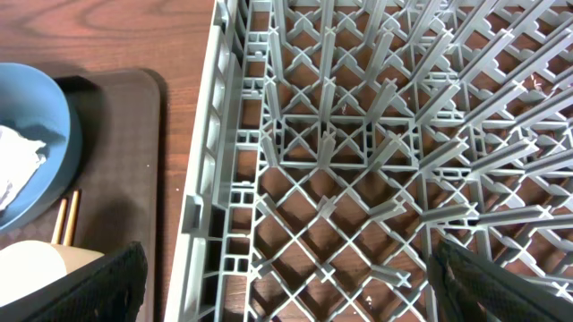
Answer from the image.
Question: Ranking the spot at (166, 51) and the spot at (329, 57) by distance from the camera, which comes out farther? Reply in plain English.
Answer: The spot at (166, 51).

Question: Compared with the spot at (356, 57), is the spot at (166, 262) farther from the camera?
Answer: No.

Question: Report the depth value at the spot at (358, 65). Reply in plain English.
Answer: I'd say 349 mm.

Question: Can you estimate how far the spot at (337, 188) is from the spot at (358, 65)? Reply in plain English.
Answer: I'd say 152 mm.

Question: Straight-line distance, the spot at (329, 57) to the spot at (13, 133)? Reply in plain English.
Answer: roughly 350 mm

Question: What is the true 3D distance from the spot at (356, 57) to the spot at (166, 51)? Reply in plain English.
Answer: Around 245 mm.

Question: Please tell me the depth of the spot at (337, 188) as seen from the camera. Reply in plain English.
Answer: 314 mm from the camera.

